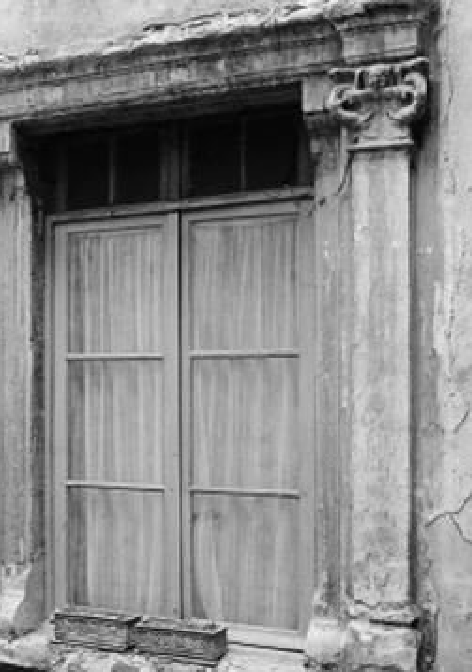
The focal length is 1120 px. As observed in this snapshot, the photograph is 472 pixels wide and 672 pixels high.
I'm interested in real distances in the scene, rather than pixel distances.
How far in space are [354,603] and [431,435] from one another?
0.65m

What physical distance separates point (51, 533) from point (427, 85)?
94.2 inches

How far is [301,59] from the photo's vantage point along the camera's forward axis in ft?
13.5

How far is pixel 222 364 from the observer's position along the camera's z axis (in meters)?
4.47

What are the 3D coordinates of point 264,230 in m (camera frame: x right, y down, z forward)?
(0.11, -0.41, 4.40)

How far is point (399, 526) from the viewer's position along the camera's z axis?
385cm

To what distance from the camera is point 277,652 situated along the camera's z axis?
4.21 metres

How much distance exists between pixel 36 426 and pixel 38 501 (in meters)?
0.32

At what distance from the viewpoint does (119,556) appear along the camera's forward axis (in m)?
4.62

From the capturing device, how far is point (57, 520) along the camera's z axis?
475 centimetres

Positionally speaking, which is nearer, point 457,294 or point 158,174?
point 457,294

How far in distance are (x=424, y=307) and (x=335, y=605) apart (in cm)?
113

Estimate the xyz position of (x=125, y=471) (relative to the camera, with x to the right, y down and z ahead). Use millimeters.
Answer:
(-464, 566, 4639)

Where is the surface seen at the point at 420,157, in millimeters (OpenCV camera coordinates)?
(642, -621, 3943)

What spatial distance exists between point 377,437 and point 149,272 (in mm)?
1272

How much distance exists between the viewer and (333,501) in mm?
4074

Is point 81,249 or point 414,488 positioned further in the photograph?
point 81,249

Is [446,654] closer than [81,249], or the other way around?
[446,654]

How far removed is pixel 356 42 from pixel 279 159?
59 cm

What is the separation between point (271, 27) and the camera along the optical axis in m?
4.09

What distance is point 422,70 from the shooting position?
3.90m
